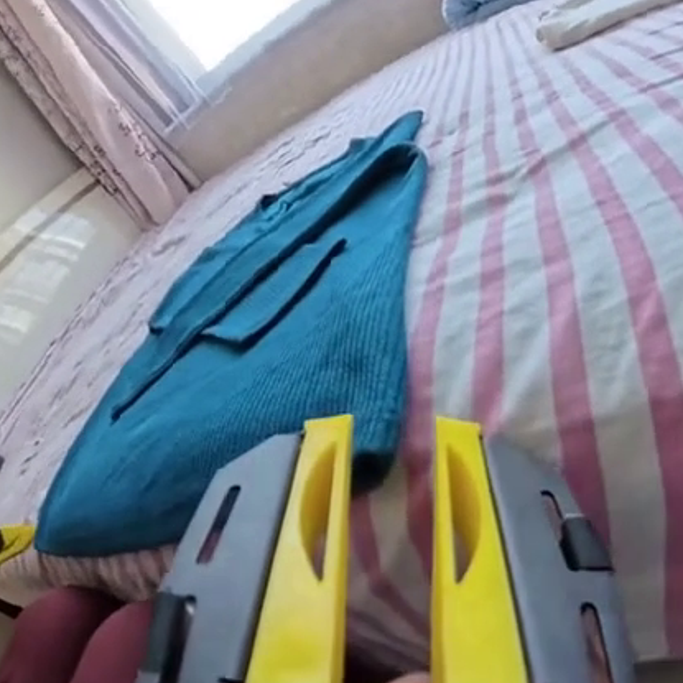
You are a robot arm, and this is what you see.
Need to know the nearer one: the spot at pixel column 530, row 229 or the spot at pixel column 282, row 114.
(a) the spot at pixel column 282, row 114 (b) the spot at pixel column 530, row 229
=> (b) the spot at pixel column 530, row 229
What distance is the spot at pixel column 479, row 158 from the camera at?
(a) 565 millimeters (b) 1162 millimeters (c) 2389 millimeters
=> (a) 565 millimeters
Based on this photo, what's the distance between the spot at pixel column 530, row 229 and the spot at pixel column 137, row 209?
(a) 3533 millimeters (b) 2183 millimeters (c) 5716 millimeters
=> (a) 3533 millimeters
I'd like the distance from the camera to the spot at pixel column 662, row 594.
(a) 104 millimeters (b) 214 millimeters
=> (b) 214 millimeters
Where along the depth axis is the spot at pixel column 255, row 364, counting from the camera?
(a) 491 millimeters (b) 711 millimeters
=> (a) 491 millimeters
